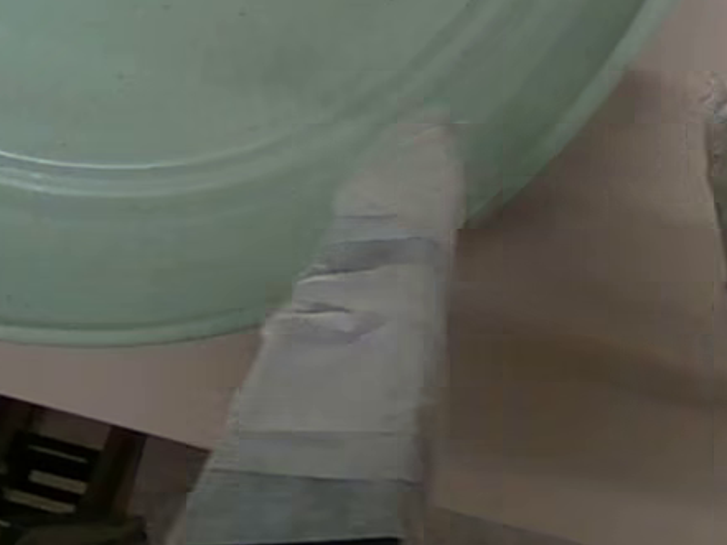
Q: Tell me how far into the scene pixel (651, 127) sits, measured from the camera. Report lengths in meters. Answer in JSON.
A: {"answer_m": 0.17}
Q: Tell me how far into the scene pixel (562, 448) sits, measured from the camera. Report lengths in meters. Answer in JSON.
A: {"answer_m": 0.20}
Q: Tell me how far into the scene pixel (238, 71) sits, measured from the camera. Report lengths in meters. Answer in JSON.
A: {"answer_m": 0.17}
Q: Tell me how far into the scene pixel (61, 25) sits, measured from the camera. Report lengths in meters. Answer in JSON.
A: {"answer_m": 0.18}
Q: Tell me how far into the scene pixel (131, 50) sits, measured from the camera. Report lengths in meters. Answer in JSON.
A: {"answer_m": 0.18}
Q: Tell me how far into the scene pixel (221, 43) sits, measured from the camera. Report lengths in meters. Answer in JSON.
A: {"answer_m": 0.17}
